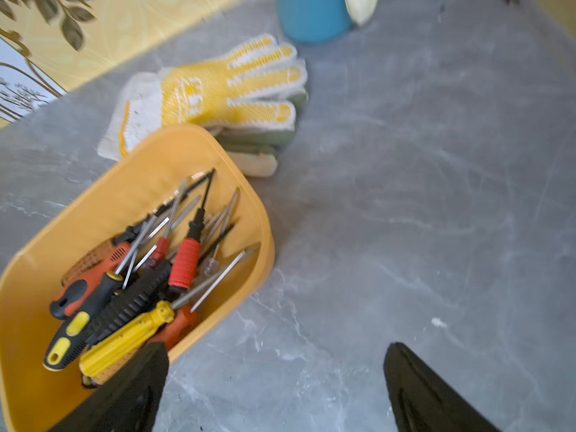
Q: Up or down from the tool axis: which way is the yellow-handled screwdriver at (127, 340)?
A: Go down.
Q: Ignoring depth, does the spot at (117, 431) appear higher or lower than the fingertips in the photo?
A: The spot at (117, 431) is lower in the photo.
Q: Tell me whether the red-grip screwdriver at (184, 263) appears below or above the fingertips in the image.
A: In the image, the red-grip screwdriver at (184, 263) is above the fingertips.
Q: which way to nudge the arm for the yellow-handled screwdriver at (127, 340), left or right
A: Left!
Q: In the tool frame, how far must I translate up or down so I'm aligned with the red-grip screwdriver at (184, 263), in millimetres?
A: It's 43 millimetres down in the gripper's frame.
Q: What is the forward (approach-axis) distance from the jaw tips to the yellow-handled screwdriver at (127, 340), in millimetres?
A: Roughly 69 millimetres ahead of the tips.
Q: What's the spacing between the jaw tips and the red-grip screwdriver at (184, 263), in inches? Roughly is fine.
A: The red-grip screwdriver at (184, 263) is 6 inches away.
